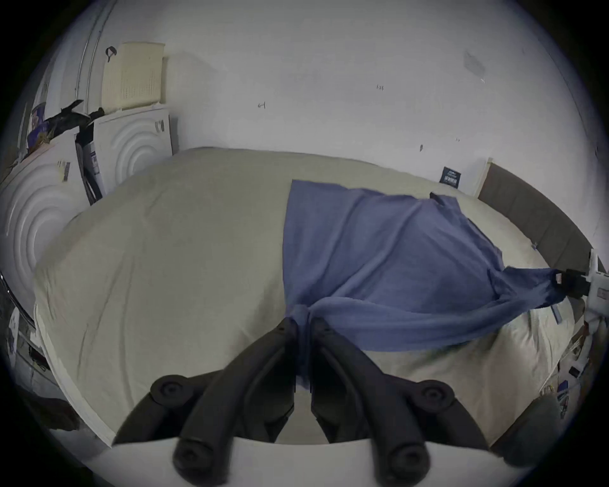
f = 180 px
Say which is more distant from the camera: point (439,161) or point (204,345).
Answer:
point (439,161)
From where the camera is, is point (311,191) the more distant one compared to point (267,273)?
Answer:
Yes
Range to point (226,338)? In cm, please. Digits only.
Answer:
15.7
